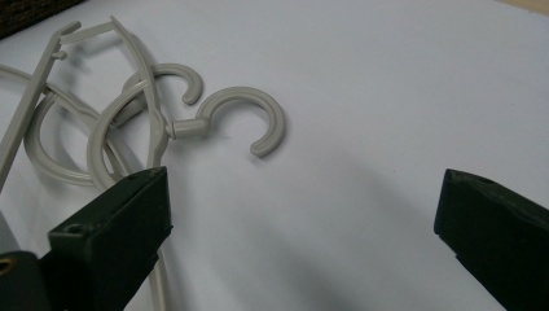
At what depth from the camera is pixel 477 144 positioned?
0.646ft

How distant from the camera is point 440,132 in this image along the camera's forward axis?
0.668 feet

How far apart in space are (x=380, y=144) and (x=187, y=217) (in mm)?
141

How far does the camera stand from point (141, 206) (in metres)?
0.070

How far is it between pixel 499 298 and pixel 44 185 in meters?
0.254

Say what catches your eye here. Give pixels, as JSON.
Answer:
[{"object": "grey hanger hook", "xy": [275, 119]}]

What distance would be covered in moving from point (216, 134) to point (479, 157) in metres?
0.186

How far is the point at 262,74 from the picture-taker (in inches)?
9.74

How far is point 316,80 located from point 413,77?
0.082 meters

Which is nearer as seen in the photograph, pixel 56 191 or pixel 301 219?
pixel 301 219

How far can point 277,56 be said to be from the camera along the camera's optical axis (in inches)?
10.23

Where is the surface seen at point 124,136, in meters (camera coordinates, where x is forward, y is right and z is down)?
(0.216, -0.115, -0.014)

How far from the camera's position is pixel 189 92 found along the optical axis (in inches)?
9.24

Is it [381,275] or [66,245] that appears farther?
[381,275]

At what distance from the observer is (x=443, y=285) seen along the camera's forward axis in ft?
0.491

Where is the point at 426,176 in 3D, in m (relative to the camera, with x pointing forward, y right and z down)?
(0.185, 0.101, 0.014)

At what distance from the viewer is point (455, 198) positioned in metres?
0.080
